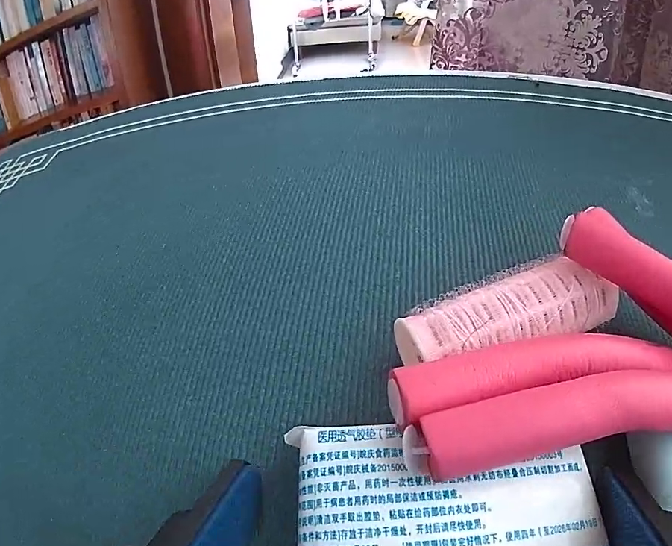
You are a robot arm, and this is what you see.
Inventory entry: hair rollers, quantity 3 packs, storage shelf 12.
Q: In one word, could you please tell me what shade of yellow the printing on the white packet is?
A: Blue
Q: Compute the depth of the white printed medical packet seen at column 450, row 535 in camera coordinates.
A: 84 mm
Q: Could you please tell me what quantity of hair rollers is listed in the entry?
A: The entry lists 3 packs of hair rollers.
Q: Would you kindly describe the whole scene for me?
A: A gripper is reaching over a dark green ribbed surface where several foam tubes, a pale pink mesh-covered roller and a white printed packet are gathered. Behind it are a bookshelf full of books, a patterned curtain and a bright doorway into another area.
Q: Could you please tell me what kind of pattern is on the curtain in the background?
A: Ornate floral scrollwork
